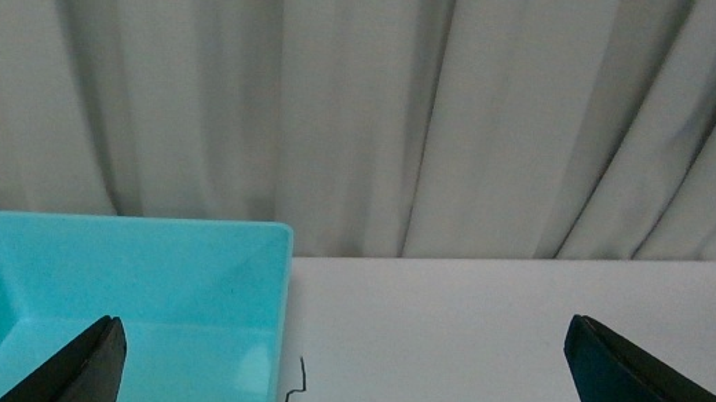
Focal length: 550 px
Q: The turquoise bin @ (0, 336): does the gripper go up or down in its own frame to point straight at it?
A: down
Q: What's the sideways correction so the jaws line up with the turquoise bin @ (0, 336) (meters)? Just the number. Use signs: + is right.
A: -0.240
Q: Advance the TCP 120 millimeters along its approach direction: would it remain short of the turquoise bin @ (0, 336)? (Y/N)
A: Y.
